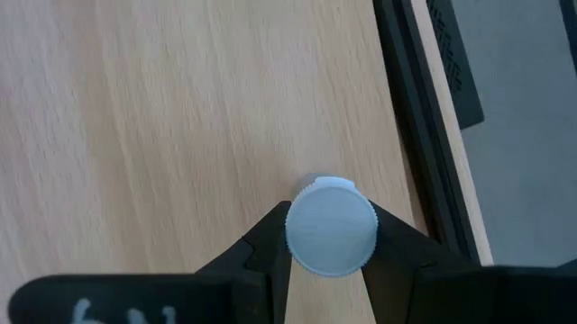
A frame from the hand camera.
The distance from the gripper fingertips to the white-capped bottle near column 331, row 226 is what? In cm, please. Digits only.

2.5

